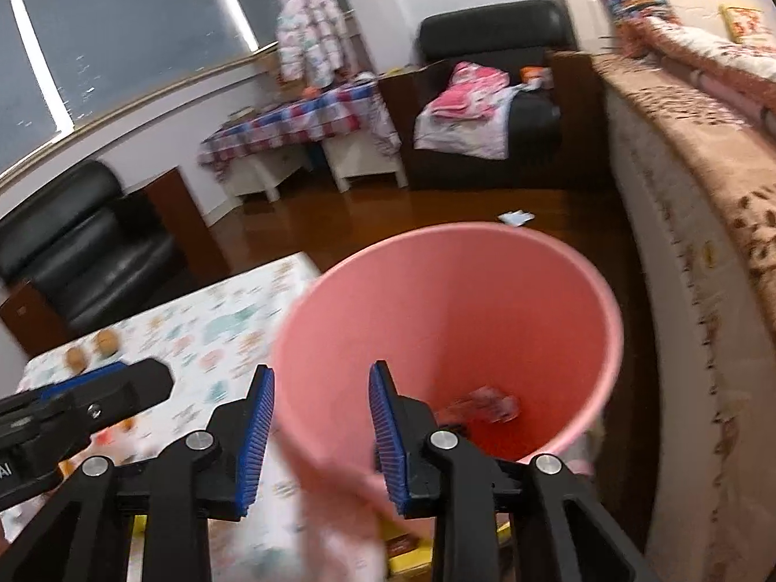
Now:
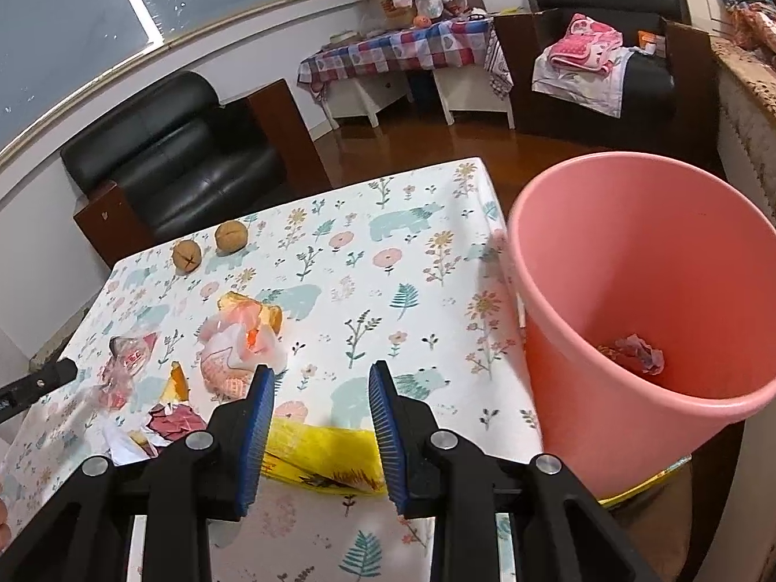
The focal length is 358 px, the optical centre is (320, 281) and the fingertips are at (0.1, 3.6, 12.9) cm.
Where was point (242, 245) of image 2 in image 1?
[115, 349]
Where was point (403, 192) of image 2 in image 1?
[233, 296]
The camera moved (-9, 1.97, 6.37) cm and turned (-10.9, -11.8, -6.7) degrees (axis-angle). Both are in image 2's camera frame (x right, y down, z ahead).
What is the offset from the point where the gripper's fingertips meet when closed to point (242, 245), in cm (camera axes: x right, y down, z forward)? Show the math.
In image 1: (115, 349)
Lens distortion: too large to triangulate
Estimated depth ~ 37.3 cm
Right of the camera ~ -8.3 cm
Down from the camera ~ -3.9 cm
Offset = (right, down, depth) - fingertips = (-8.3, -3.9, 37.3) - (0.1, 3.6, 12.9) = (-8.4, -7.5, 24.4) cm
Between the fingers? no
